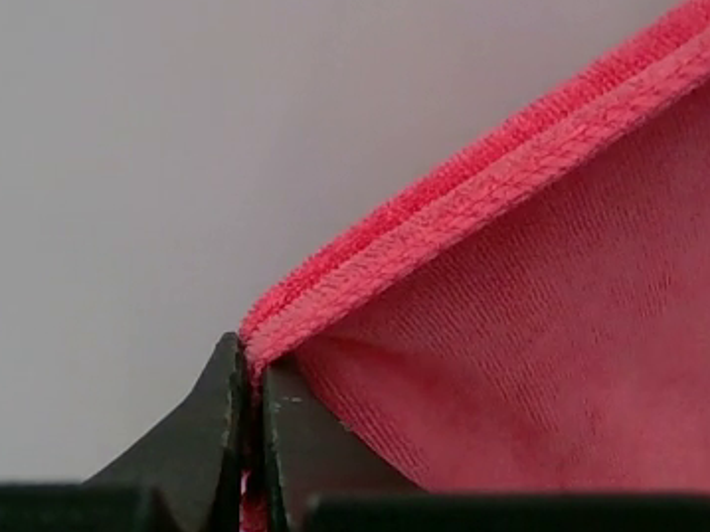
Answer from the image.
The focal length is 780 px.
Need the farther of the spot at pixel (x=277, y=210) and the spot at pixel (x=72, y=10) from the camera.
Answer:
The spot at pixel (x=277, y=210) is more distant.
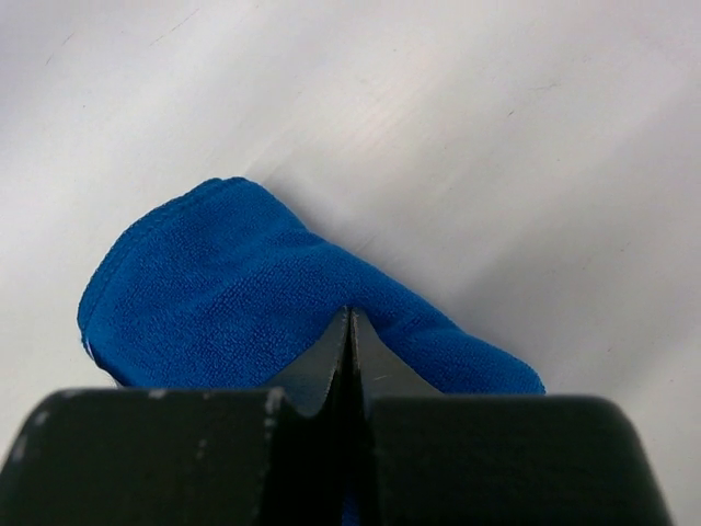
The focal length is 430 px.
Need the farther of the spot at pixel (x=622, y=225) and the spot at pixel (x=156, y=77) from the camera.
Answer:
The spot at pixel (x=156, y=77) is more distant.
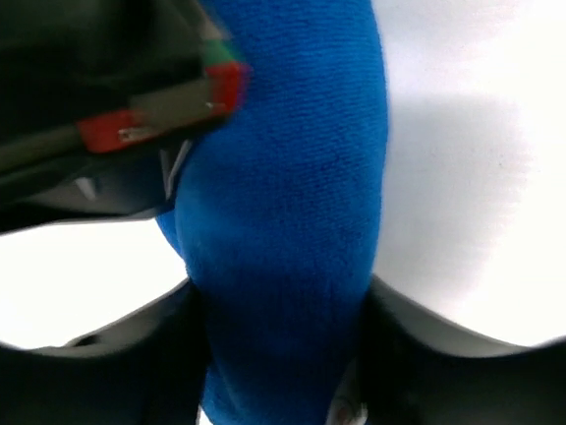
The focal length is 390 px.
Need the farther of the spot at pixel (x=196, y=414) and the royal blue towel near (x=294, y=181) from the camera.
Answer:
The spot at pixel (x=196, y=414) is more distant.
